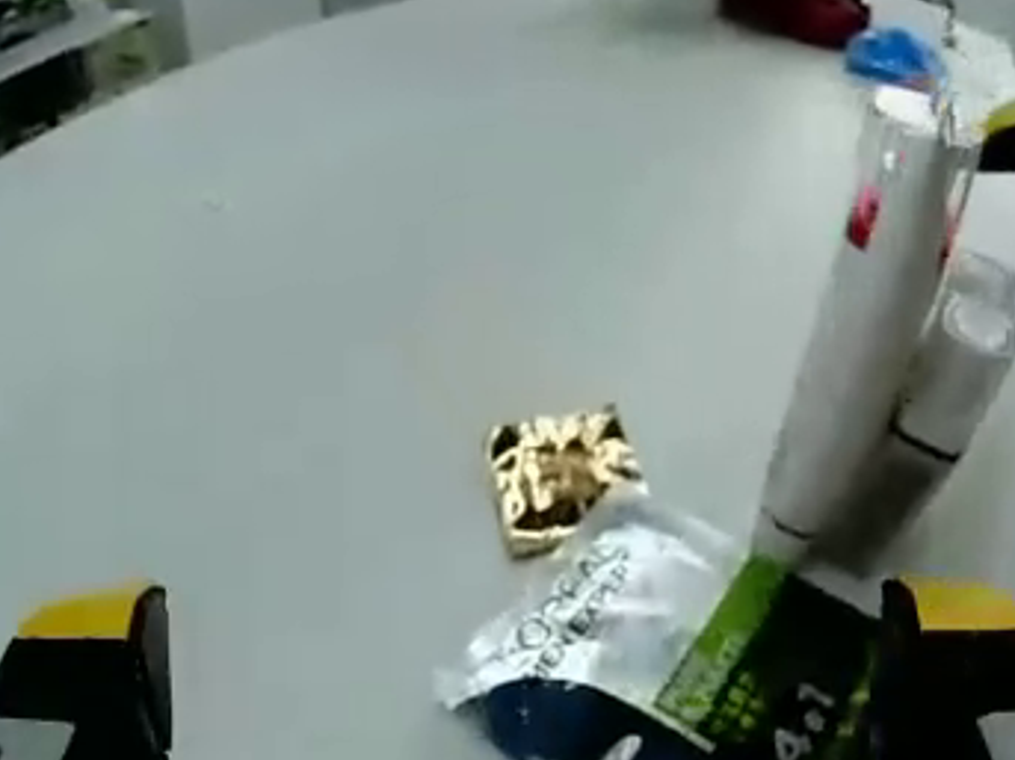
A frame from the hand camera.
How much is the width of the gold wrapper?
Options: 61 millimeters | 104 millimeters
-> 61 millimeters
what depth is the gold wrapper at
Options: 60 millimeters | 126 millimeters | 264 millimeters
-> 264 millimeters
